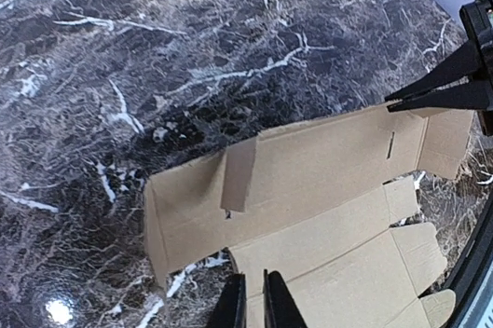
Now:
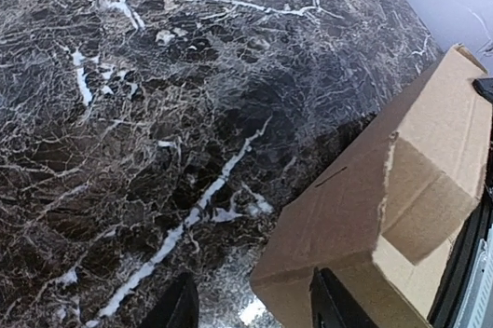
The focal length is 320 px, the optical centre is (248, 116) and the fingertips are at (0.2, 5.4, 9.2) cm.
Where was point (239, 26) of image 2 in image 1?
[221, 101]
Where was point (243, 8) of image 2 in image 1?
[226, 81]
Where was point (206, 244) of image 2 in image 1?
[201, 282]
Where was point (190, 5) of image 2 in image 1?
[178, 95]
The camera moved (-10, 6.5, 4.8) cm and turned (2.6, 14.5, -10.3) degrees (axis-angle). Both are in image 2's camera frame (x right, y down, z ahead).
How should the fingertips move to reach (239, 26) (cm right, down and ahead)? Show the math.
Same point in image 1: (221, 101)
Lens distortion: small
Corrected for the turn = (221, 101) rotated by (-2.6, -14.5, 10.3) degrees = (138, 103)
Parallax in x = 138 - 239 = -101 px
Pixels from centre = 138 - 248 = -110 px
Depth = (focal length · move right - pixels from centre · move ahead) / parallax = (320 · (-10) - (-110) · 4.8) / (-101) = (-3200 - (-528)) / (-101) = -2672 / (-101) = 26.5 cm
Right of the camera ≈ -0.8 cm
Down from the camera ≈ -7.6 cm
Offset = (right, down, depth) - fingertips = (-0.8, -7.6, 26.5) - (0.2, 5.4, 9.2) = (-1.0, -13.0, 17.3) cm
Would the fingertips close on that exact spot? no
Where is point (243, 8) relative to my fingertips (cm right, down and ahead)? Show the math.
Same point in image 1: (226, 81)
Lens distortion: small
Corrected for the turn = (226, 81) rotated by (-2.6, -14.5, 10.3) degrees = (148, 83)
Parallax in x = 148 - 243 = -95 px
Pixels from centre = 148 - 248 = -100 px
Depth = (focal length · move right - pixels from centre · move ahead) / parallax = (320 · (-10) - (-100) · 4.8) / (-95) = (-3200 - (-480)) / (-95) = -2720 / (-95) = 28.6 cm
Right of the camera ≈ -0.4 cm
Down from the camera ≈ -9.9 cm
Offset = (right, down, depth) - fingertips = (-0.4, -9.9, 28.6) - (0.2, 5.4, 9.2) = (-0.6, -15.3, 19.4) cm
Would the fingertips close on that exact spot? no
